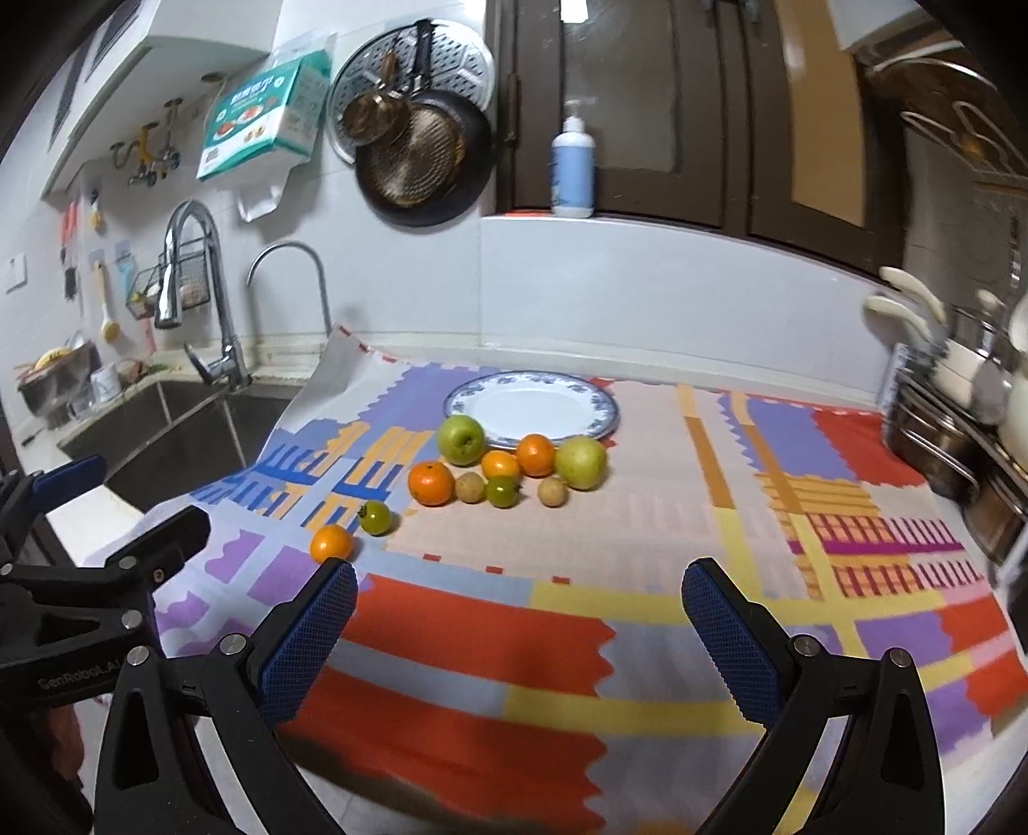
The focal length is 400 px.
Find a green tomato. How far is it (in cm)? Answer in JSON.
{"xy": [374, 518], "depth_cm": 30.1}
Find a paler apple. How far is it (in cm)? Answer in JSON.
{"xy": [580, 463], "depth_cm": 34.9}
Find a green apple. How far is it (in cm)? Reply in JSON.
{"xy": [461, 439], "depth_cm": 38.2}
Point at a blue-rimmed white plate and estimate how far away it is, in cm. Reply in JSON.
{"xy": [595, 402], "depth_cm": 51.4}
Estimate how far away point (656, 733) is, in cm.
16.9
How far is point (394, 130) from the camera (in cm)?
40.1
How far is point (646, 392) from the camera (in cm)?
55.2
